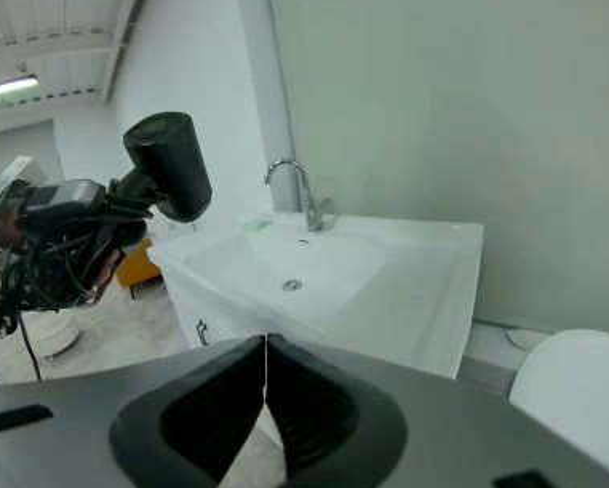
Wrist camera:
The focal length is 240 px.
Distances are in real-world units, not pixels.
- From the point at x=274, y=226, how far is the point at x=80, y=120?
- ~460.0 cm
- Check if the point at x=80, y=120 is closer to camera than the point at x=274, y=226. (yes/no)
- No
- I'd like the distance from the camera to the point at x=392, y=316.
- ~41.2 cm
